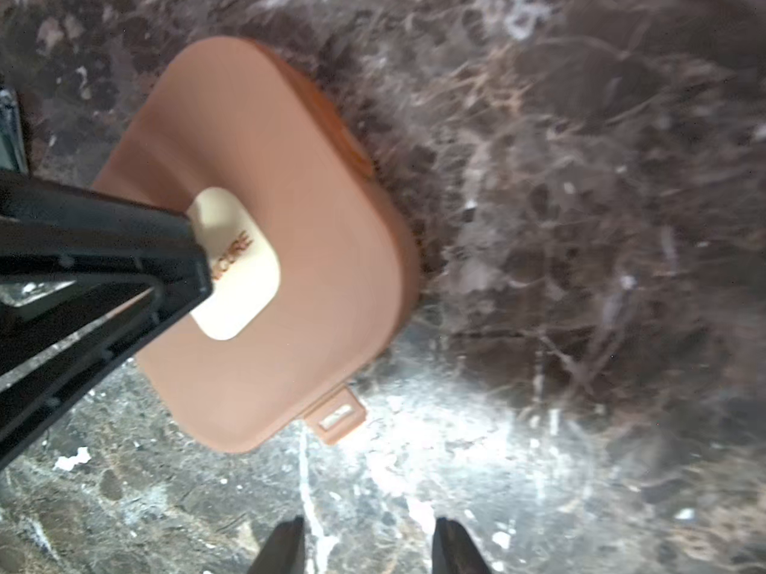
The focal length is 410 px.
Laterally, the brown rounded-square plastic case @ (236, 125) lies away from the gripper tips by 4 cm to the left.
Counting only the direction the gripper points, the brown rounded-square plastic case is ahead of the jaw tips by 7 cm.
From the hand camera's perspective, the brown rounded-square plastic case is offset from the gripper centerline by 8 cm up.
